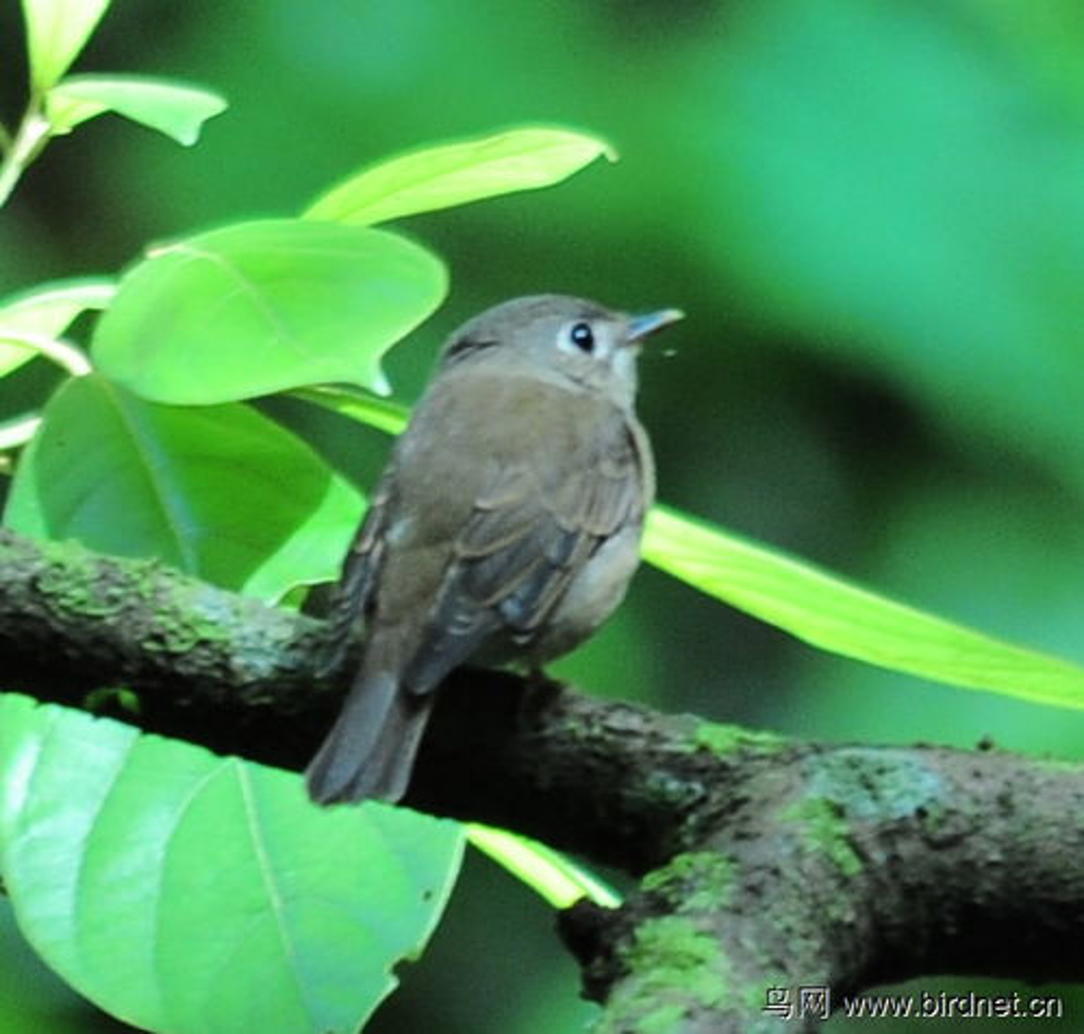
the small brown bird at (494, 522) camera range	0.772 m.
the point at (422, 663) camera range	0.712 m.
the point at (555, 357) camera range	0.926 m.
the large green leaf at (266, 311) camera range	0.655 m.
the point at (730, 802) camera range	0.662 m.
